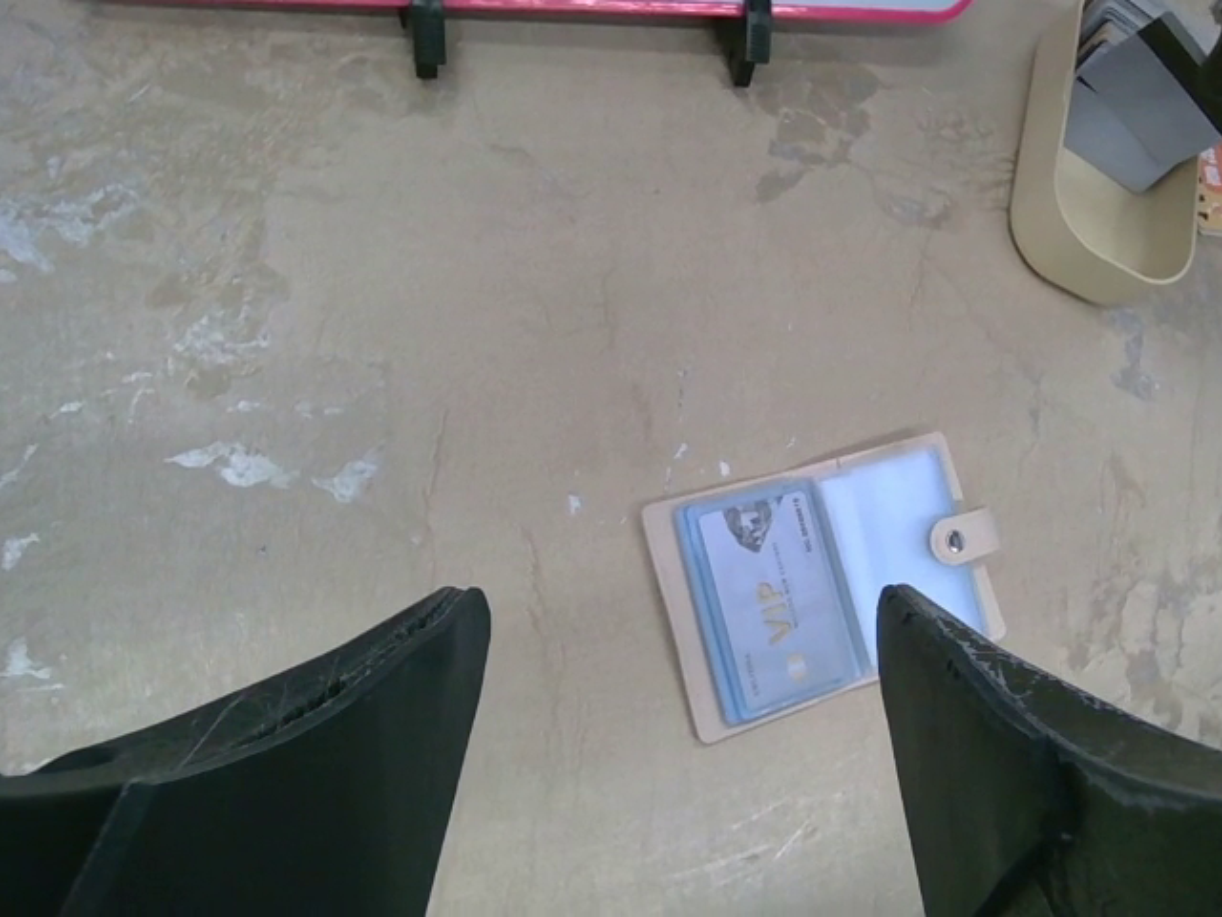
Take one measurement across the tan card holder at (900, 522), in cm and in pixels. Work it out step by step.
Real size ≈ 15.7 cm
Opposite edges: (671, 625), (996, 543)
Size in the image = √((996 - 671)² + (625 - 543)²) = 335 px
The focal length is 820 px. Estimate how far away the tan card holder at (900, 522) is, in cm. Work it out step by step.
Distance from the camera = focal length · real size / size in the image = 820 · 15.7 / 335 = 38.4 cm
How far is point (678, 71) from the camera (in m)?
0.41
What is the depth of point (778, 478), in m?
0.38
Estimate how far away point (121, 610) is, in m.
0.28
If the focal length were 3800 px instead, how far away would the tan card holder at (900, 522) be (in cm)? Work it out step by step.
Distance from the camera = focal length · real size / size in the image = 3800 · 15.7 / 335 = 178.1 cm
